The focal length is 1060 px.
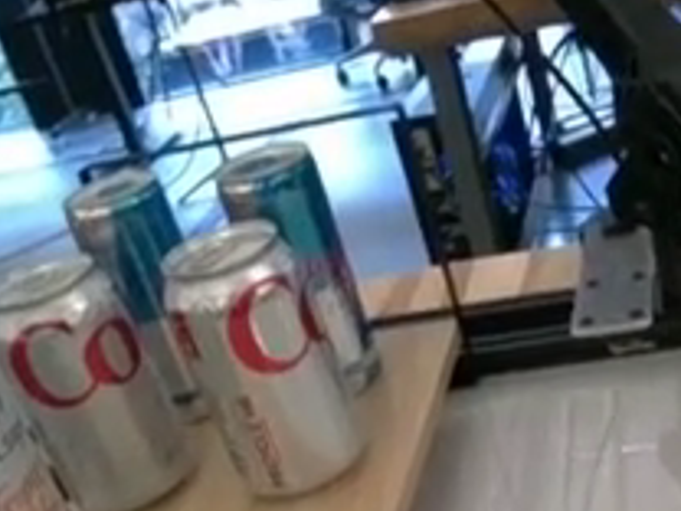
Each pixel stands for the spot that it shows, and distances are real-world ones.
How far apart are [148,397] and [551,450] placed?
214 millimetres

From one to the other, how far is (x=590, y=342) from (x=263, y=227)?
23.7 cm

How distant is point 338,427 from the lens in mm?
511

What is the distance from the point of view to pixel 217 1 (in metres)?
3.784

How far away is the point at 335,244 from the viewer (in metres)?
0.569

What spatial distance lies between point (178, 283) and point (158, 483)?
11.2cm

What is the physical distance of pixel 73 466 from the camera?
1.765 feet

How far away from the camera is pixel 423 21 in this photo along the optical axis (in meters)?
2.082

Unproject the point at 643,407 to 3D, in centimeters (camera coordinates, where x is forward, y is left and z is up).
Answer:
(57.6, -17.0, -8.5)

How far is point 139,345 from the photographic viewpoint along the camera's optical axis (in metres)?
0.532

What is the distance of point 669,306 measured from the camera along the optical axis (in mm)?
630

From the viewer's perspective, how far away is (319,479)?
1.674 feet

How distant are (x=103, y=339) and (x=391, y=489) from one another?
151 millimetres

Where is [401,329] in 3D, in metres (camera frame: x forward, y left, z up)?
(0.657, -0.039, -0.046)

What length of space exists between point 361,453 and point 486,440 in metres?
0.100

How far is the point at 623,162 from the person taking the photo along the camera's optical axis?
62.4 centimetres

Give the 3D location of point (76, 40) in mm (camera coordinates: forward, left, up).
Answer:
(4040, 907, 740)

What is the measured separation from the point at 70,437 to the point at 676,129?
1.152 ft
